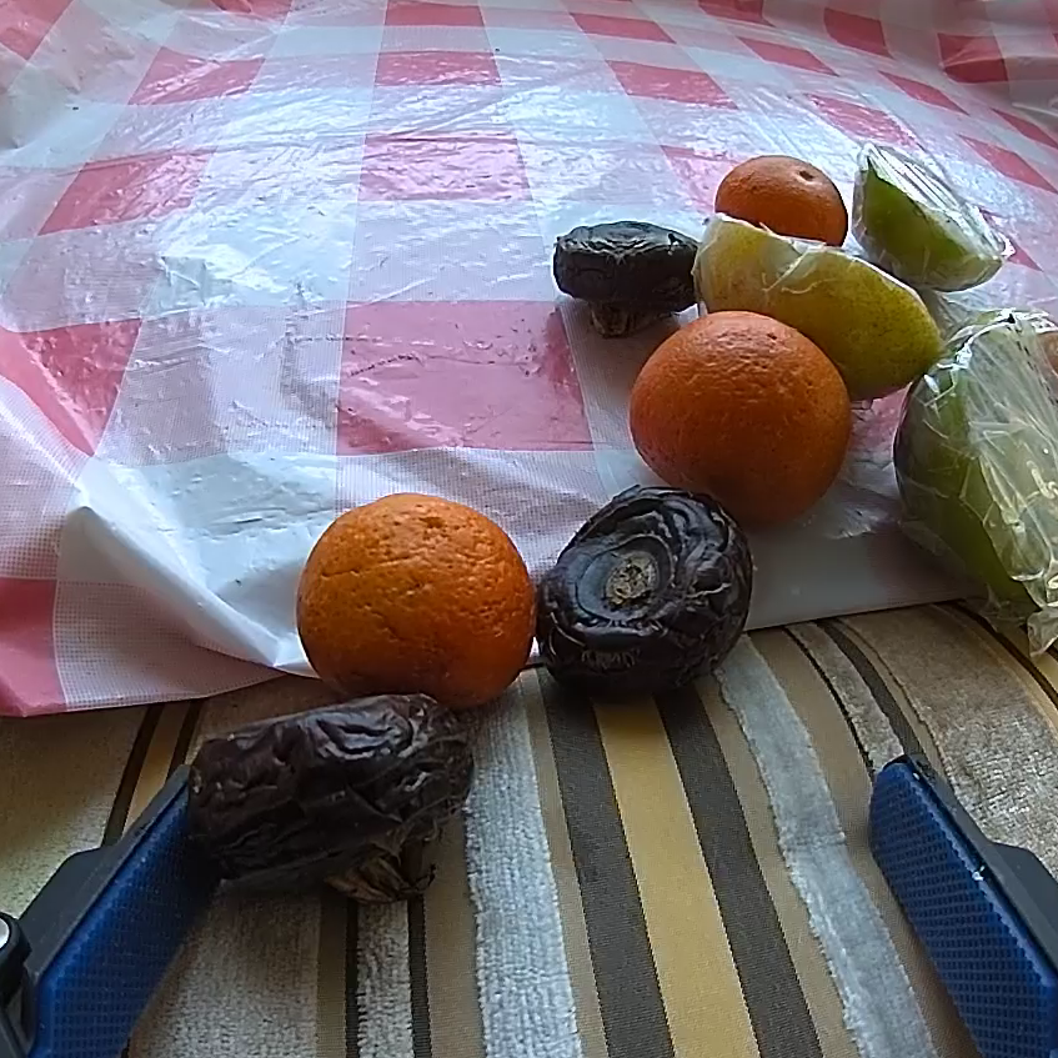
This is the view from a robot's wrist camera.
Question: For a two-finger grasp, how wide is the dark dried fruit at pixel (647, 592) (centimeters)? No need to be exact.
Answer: 4

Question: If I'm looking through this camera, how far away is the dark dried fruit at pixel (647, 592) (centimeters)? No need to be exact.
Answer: 13

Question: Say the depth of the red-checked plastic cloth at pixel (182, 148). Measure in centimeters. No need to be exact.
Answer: 24

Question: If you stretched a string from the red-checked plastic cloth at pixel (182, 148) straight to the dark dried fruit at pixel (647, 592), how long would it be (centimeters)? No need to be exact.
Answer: 25

